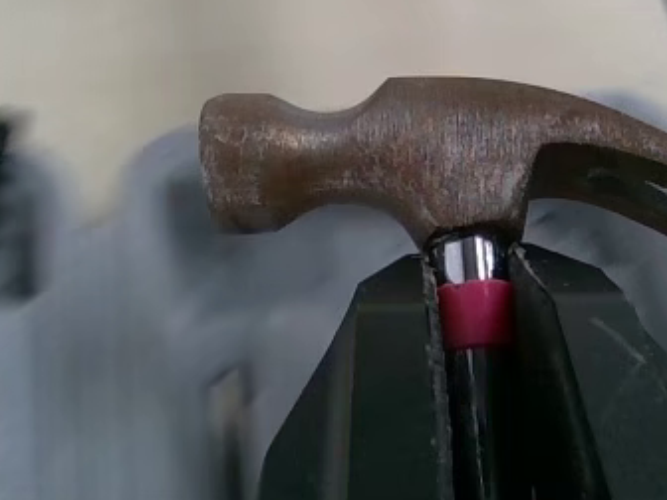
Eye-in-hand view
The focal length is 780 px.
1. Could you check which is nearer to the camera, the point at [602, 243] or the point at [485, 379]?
The point at [485, 379].
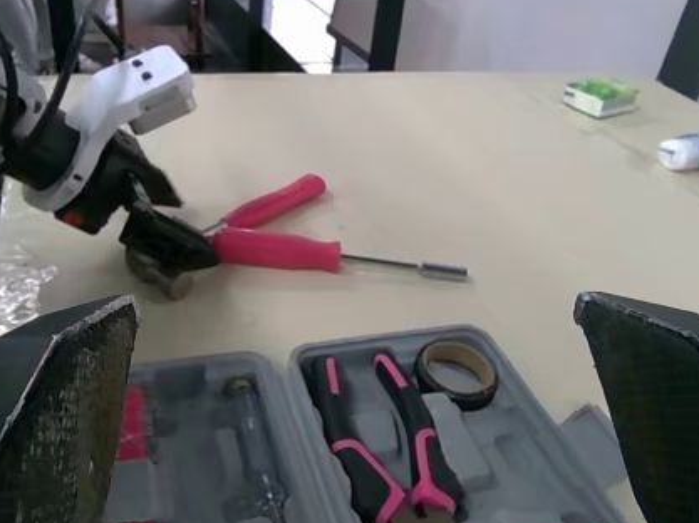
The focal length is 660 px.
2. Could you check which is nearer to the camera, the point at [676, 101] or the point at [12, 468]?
The point at [12, 468].
